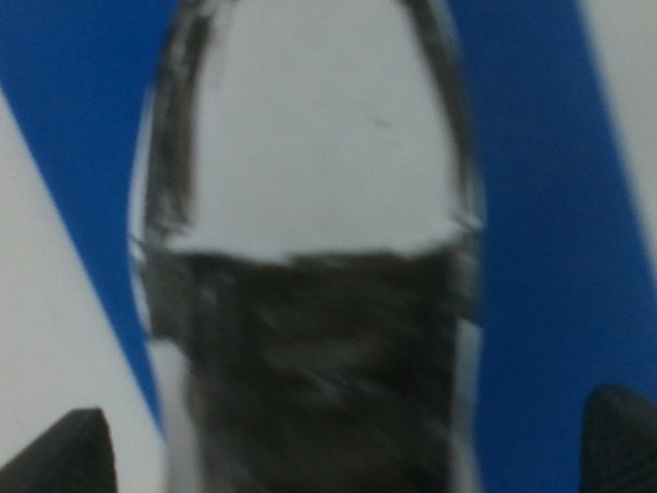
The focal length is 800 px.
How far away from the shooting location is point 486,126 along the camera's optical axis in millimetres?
134

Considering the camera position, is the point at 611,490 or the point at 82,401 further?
the point at 82,401

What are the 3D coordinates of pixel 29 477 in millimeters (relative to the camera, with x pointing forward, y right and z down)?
(93, -34, 27)

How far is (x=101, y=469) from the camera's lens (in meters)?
0.11

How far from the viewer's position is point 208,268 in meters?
0.10

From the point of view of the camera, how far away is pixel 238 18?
98 mm

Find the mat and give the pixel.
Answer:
(567, 199)

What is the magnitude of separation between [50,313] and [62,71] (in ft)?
0.13

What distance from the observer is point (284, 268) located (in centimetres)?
9.6

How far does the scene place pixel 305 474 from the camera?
0.10 meters

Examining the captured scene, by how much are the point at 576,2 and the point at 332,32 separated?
5.3 cm

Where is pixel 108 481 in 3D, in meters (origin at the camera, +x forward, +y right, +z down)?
(0.113, -0.031, 0.033)

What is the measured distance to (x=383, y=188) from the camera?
0.324 ft

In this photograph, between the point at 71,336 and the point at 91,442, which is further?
the point at 71,336

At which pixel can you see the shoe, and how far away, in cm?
[298, 199], 9.7 cm

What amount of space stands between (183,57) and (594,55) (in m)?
0.07

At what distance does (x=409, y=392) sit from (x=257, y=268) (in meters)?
0.03

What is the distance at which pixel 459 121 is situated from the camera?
131 millimetres
